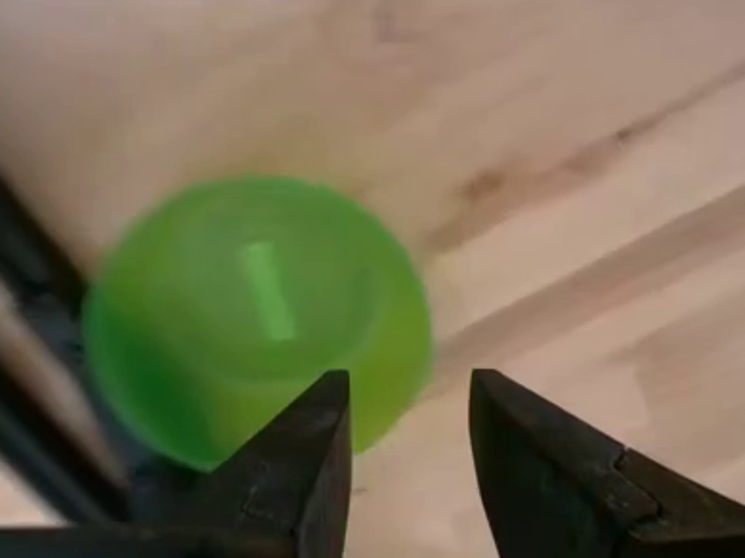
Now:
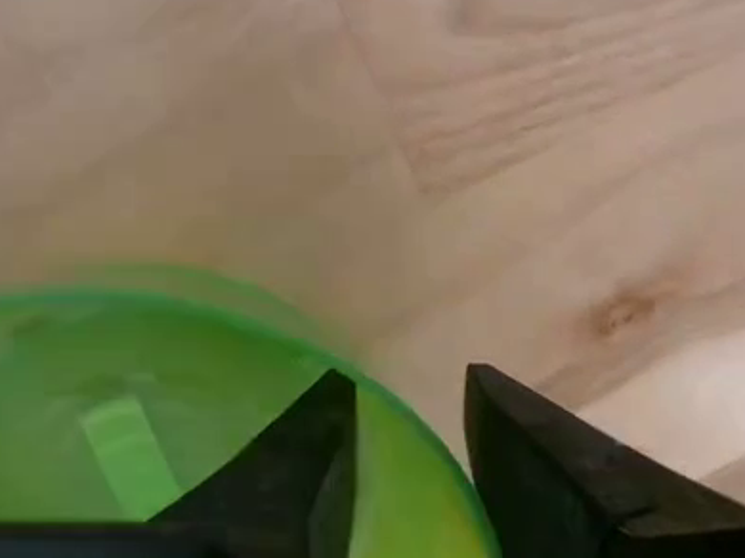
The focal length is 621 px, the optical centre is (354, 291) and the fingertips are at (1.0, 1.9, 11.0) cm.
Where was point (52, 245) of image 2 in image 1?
[193, 155]
